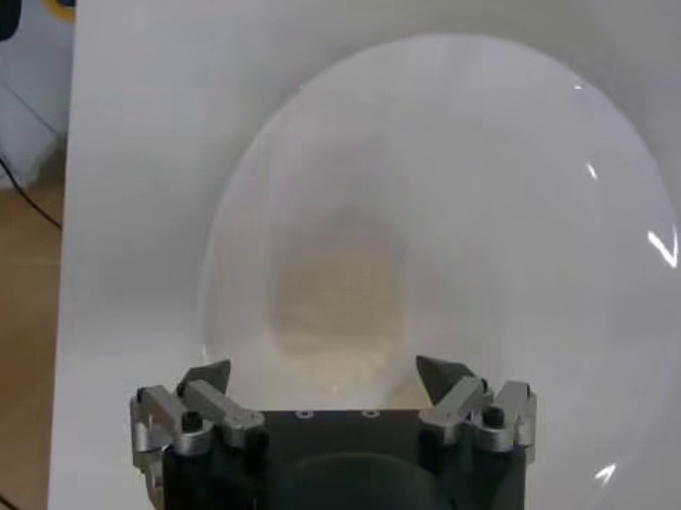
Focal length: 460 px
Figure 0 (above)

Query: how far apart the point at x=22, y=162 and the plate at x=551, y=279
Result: 79.2 cm
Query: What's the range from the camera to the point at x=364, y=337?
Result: 28.7 cm
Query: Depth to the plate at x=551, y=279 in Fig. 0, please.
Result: 31.6 cm
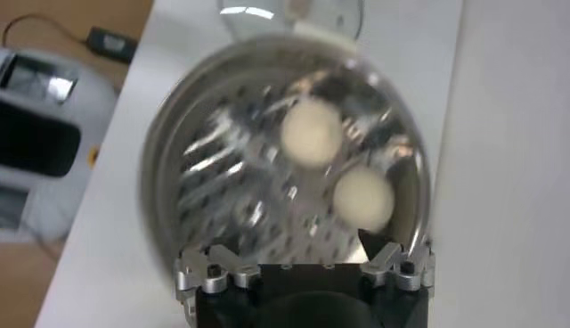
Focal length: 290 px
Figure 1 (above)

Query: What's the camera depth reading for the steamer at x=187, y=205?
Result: 32.4 cm
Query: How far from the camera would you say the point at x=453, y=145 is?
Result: 58.8 cm
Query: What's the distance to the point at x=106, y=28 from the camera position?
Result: 116.0 cm
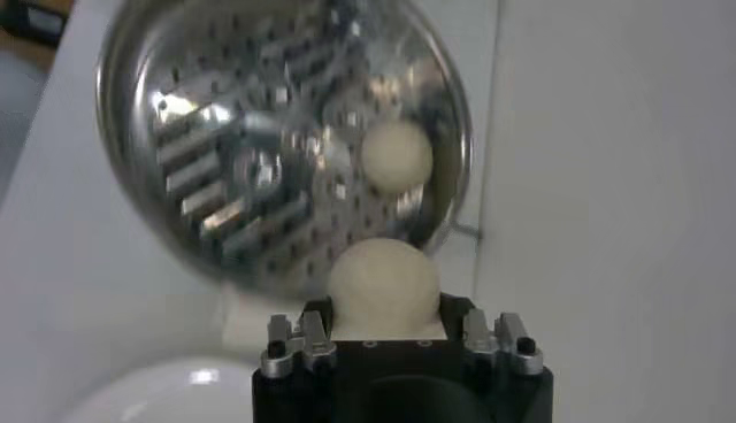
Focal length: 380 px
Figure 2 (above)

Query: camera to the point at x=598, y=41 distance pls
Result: 50.8 cm
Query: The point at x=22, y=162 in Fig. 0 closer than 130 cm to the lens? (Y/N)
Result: Y
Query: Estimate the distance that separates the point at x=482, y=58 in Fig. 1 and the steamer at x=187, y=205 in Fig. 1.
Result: 61.8 cm
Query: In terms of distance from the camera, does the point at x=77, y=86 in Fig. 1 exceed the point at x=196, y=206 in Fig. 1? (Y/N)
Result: Y
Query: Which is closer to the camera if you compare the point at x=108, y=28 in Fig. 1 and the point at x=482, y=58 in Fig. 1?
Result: The point at x=482, y=58 in Fig. 1
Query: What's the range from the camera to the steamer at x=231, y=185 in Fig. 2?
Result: 33.3 cm
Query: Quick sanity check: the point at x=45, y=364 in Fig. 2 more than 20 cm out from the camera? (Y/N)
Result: Y
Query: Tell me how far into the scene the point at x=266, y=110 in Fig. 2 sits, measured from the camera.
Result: 35.5 cm
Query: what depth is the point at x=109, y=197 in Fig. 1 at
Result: 44.2 cm
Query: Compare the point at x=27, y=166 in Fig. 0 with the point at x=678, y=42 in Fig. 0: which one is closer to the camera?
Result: The point at x=678, y=42 in Fig. 0
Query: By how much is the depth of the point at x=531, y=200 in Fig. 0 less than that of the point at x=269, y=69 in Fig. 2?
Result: 5.2 cm
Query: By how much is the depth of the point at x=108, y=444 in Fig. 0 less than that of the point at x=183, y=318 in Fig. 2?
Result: 17.8 cm
